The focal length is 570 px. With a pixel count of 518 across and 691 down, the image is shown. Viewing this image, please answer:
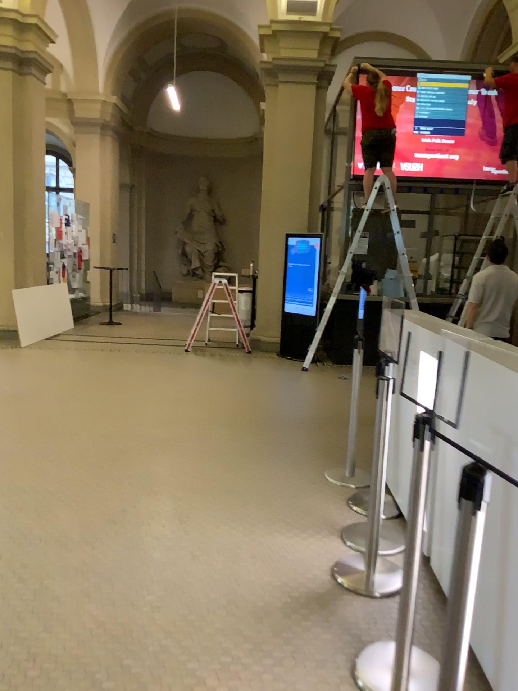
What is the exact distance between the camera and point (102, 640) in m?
2.20

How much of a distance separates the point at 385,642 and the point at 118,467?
7.49ft

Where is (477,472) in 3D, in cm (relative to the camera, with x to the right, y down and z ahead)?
(55, 33, 146)

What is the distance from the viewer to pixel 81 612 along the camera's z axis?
2352 mm

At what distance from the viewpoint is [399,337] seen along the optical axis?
316 centimetres

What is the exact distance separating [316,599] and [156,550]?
2.73 feet

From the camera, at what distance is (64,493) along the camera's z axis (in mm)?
3449

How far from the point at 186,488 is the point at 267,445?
3.38 ft

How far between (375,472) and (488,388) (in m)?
1.70

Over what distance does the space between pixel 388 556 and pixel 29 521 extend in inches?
75.5

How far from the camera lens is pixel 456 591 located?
151 cm

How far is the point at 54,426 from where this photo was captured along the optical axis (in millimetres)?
4660

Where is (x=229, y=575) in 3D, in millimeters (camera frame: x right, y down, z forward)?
(-143, 1078, 2670)

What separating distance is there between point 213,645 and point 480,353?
1476 mm

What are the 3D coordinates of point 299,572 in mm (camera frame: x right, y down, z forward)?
(187, 1089, 2729)

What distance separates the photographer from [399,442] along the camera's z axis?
138 inches

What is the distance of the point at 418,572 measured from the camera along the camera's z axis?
2643mm

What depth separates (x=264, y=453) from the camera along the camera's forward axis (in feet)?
14.1
